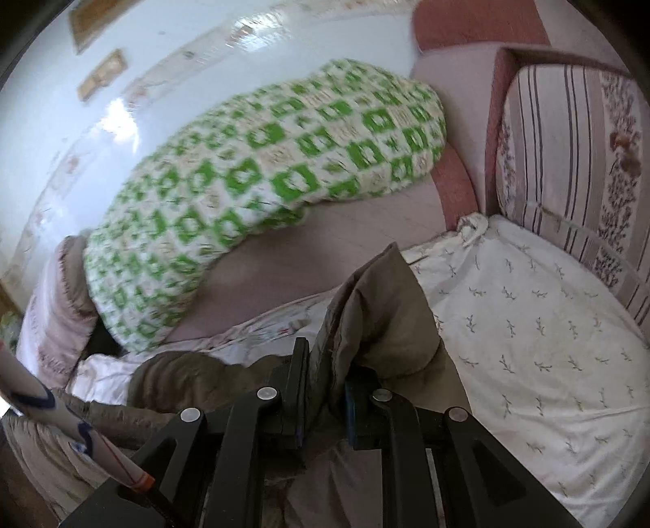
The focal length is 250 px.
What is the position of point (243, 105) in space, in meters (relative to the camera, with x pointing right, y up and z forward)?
(-0.116, 0.259, 0.293)

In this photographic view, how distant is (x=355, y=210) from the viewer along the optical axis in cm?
37.0

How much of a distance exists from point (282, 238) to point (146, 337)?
316mm

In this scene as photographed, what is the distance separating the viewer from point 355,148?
0.27m

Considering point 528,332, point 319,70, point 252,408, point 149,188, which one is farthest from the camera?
point 319,70

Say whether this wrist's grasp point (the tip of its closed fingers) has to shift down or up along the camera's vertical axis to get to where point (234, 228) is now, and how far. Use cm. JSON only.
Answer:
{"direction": "up", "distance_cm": 9.8}

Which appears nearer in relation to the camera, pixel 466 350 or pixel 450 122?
pixel 466 350

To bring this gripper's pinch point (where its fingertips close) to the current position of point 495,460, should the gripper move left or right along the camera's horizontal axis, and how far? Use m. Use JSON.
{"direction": "right", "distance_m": 0.047}

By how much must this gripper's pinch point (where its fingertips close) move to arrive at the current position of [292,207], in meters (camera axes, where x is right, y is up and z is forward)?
(-0.034, 0.119, 0.147)

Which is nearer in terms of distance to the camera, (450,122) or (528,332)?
(528,332)

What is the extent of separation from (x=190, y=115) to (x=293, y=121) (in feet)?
1.28

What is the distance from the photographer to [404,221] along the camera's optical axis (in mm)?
383

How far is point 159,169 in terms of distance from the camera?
28.5 cm

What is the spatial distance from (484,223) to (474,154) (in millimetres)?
134

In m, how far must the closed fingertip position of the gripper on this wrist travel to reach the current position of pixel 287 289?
0.29

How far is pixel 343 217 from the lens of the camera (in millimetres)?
373

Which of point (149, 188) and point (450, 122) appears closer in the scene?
point (149, 188)

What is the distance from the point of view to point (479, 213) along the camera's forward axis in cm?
38.9

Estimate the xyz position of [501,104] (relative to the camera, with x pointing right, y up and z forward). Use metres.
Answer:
(0.318, 0.309, 0.269)

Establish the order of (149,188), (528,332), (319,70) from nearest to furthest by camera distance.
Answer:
(528,332) → (149,188) → (319,70)

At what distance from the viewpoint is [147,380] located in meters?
0.23

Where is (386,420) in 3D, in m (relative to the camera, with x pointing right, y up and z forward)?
(0.020, -0.044, 0.067)

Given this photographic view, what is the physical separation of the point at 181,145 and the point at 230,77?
312 mm

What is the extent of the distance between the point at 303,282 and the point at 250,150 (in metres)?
0.23

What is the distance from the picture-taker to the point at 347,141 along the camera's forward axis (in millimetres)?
272

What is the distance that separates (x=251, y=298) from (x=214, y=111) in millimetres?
325

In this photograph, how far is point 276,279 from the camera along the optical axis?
40.3cm
